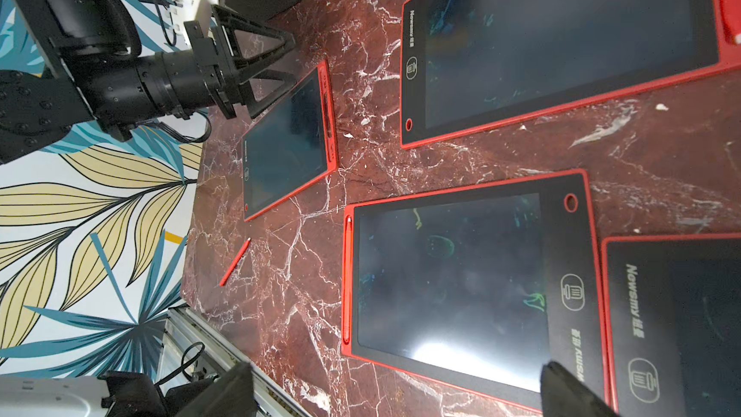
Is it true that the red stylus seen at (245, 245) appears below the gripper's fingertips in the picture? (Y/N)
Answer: N
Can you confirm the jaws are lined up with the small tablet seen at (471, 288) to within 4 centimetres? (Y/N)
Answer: N
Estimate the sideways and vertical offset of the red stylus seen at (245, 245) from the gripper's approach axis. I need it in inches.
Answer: 9 left, 6 down
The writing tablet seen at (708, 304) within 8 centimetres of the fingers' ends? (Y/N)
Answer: N
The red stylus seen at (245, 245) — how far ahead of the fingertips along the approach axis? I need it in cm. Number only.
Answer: 32
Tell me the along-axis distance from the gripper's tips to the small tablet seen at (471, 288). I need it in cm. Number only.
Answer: 11
